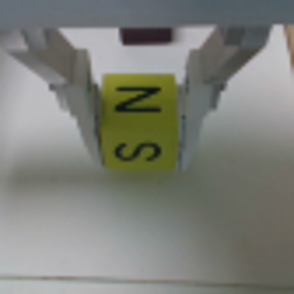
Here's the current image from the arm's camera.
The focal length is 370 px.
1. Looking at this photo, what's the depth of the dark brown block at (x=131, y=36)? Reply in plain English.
I'd estimate 24.7 centimetres.
